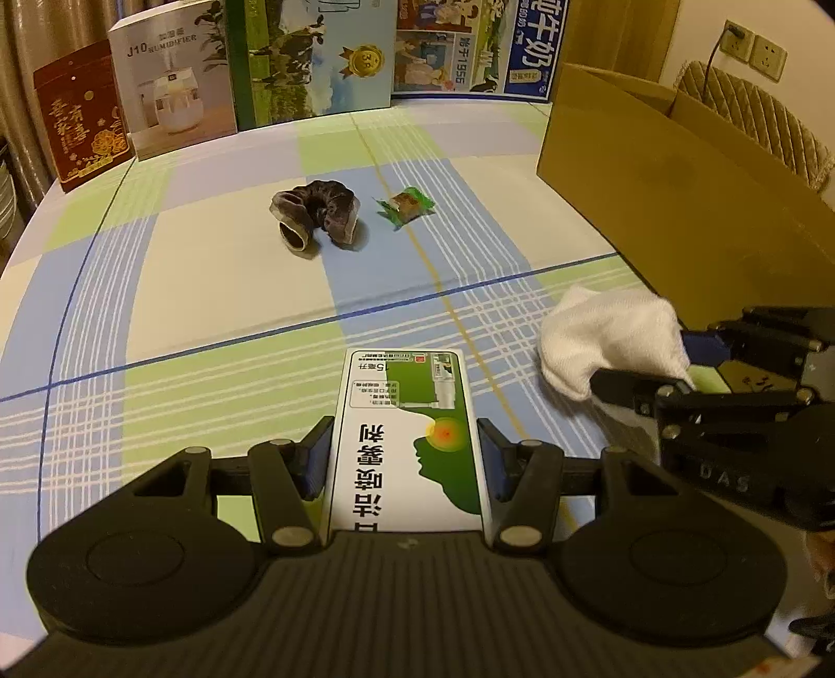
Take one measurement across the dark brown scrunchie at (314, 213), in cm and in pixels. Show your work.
Physical span: about 5.6 cm
Edge pixels: (277, 220), (359, 209)
Span in pixels = sqrt((359 - 277)^2 + (220 - 209)^2) = 83 px
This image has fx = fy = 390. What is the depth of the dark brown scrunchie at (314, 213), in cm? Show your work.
Depth = focal length * physical span / span in pixels = 390 * 5.6 / 83 = 26.3 cm
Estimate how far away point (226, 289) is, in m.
0.243
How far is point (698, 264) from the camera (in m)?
0.220
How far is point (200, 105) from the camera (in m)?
0.345
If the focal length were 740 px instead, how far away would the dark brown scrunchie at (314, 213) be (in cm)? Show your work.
Depth = focal length * physical span / span in pixels = 740 * 5.6 / 83 = 49.9 cm
